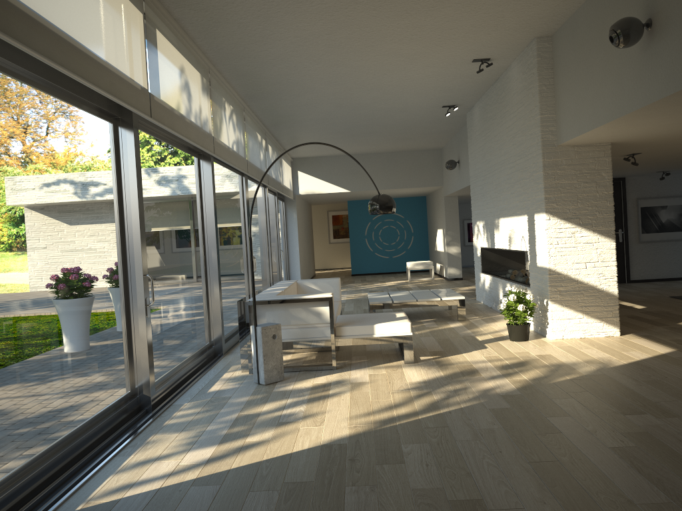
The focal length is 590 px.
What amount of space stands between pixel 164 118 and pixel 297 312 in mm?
1983

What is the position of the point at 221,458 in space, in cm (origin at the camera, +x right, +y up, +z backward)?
(-65, -114, -321)

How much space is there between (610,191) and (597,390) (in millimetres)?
2577

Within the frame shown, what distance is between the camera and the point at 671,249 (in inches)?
427

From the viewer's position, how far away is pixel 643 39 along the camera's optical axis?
4.10m

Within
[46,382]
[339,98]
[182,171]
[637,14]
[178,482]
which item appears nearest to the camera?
[178,482]

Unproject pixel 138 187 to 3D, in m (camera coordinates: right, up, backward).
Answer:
(-1.45, 0.44, -4.24)

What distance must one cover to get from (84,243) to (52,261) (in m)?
0.40

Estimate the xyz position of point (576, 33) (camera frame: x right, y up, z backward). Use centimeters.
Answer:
(210, 191, -527)

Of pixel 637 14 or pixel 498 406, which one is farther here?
pixel 637 14

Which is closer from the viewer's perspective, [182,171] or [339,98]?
[182,171]

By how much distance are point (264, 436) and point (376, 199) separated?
114 inches

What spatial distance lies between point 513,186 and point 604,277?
5.31 ft

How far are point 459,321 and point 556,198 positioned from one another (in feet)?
7.29

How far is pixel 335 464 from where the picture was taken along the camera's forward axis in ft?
9.96

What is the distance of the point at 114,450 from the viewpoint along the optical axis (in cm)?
346

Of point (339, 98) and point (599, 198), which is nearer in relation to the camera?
point (599, 198)

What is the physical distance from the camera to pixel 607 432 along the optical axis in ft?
10.7

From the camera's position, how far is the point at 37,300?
3.07 metres

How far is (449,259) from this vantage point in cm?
1367

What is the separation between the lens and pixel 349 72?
268 inches

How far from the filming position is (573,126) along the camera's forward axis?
548cm

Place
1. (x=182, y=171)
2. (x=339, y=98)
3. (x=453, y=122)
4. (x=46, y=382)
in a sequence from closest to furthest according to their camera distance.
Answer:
(x=46, y=382)
(x=182, y=171)
(x=339, y=98)
(x=453, y=122)
